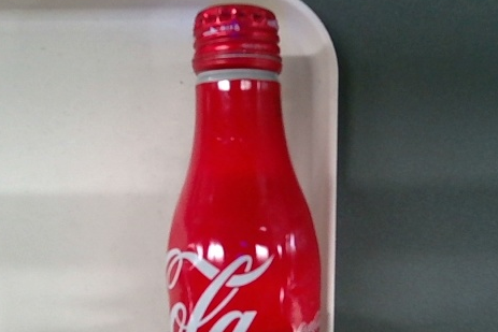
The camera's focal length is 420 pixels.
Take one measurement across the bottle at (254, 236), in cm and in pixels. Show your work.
Real span ≈ 4.3 cm
Edges: (170, 236), (314, 236)
Span in pixels = 314 − 170 = 144 px
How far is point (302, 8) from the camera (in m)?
0.17
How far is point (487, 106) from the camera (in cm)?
18.0
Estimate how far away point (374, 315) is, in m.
0.19
